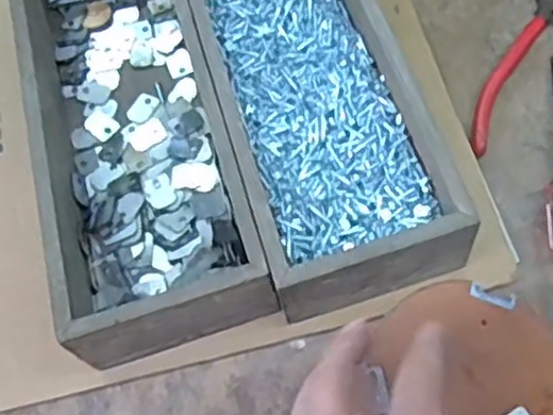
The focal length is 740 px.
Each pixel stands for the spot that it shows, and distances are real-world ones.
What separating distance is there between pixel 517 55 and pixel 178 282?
25.1cm

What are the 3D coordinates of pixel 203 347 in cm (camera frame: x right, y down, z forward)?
(-3.9, 7.4, 40.4)

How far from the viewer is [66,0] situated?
1.614ft

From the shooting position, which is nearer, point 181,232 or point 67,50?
point 181,232

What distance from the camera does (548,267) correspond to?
407 mm

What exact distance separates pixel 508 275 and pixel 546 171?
72 mm

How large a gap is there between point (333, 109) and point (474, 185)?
92mm

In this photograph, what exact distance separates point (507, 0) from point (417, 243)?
224mm

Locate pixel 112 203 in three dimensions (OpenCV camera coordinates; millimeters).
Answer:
(-92, -3, 417)

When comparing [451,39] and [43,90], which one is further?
[451,39]

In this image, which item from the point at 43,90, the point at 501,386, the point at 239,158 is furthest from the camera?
the point at 43,90

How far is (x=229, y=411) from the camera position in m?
0.40

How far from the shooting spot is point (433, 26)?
47.9 cm

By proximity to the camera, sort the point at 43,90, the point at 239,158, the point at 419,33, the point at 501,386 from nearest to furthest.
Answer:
the point at 501,386 → the point at 239,158 → the point at 43,90 → the point at 419,33

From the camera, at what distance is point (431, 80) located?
0.45m

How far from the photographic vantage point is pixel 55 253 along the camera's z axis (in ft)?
1.17

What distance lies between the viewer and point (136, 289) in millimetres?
389

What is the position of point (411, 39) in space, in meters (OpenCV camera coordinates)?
(0.087, -0.108, 0.466)

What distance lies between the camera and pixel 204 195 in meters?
0.42

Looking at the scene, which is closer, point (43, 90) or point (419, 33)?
point (43, 90)

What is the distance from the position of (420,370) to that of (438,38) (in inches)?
10.99

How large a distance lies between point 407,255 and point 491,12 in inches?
8.35

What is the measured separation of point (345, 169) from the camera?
0.39m
